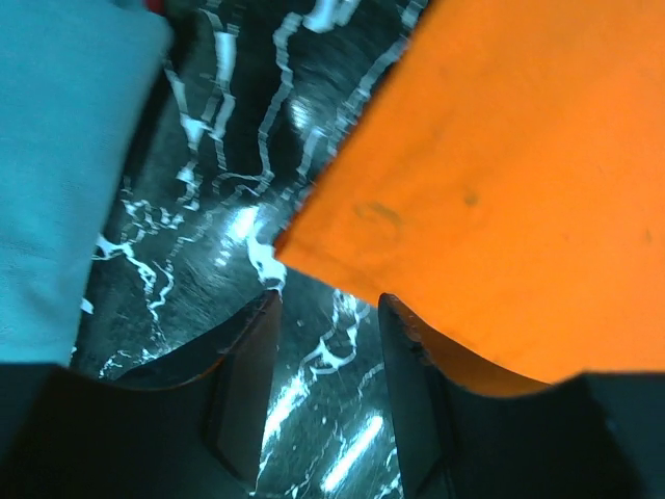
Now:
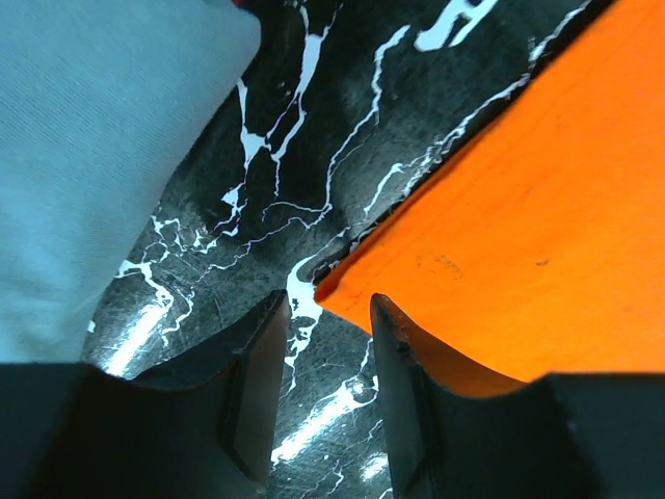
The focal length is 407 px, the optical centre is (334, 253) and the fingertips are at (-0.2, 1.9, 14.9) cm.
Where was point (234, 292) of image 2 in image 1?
[206, 262]
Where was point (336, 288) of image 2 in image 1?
[291, 245]
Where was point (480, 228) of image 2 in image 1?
[405, 174]
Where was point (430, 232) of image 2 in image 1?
[361, 184]
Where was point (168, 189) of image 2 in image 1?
[133, 176]
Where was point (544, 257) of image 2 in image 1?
[470, 194]
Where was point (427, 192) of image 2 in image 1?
[351, 149]
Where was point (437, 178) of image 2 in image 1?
[357, 135]
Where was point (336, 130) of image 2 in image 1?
[259, 107]
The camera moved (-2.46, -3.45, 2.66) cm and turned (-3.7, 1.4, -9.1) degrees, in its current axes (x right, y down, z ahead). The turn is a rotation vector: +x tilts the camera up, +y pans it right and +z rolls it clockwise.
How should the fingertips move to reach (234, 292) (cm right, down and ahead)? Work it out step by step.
Match in image 1: (206, 262)
Lens distortion: small
Corrected for the turn = (206, 262) rotated by (3.7, -1.4, 9.1) degrees = (197, 214)
Disparity in y = 214 − 292 = -78 px
Pixels from centre = 214 − 253 = -39 px
Depth = (focal length × move down − pixels from centre × move ahead) ÷ disparity = (407 × (-3.45) − (-39) × 2.66) ÷ (-78) = (-1404.15 − (-103.74)) ÷ (-78) = -1300.41 ÷ (-78) = 16.7 cm
Right of the camera = (x − centre x) × depth ÷ focal length = (234 − 334) × 16.7 ÷ 407 = -4.1 cm
Down from the camera = (y − centre y) × depth ÷ focal length = (292 − 253) × 16.7 ÷ 407 = 1.6 cm
Offset = (right, down, depth) − fingertips = (-4.1, 1.6, 16.7) − (-0.2, 1.9, 14.9) = (-3.9, -0.3, 1.8) cm
Between the fingers? maybe
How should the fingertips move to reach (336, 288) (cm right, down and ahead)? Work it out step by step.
Match in image 1: (291, 245)
Lens distortion: small
Corrected for the turn = (291, 245) rotated by (3.7, -1.4, 9.1) degrees = (285, 211)
Disparity in y = 211 − 288 = -77 px
Pixels from centre = 211 − 253 = -42 px
Depth = (focal length × move down − pixels from centre × move ahead) ÷ disparity = (407 × (-3.45) − (-42) × 2.66) ÷ (-77) = (-1404.15 − (-111.72)) ÷ (-77) = -1292.43 ÷ (-77) = 16.8 cm
Right of the camera = (x − centre x) × depth ÷ focal length = (336 − 334) × 16.8 ÷ 407 = 0.1 cm
Down from the camera = (y − centre y) × depth ÷ focal length = (288 − 253) × 16.8 ÷ 407 = 1.4 cm
Offset = (right, down, depth) − fingertips = (0.1, 1.4, 16.8) − (-0.2, 1.9, 14.9) = (0.3, -0.5, 1.9) cm
Between the fingers? no
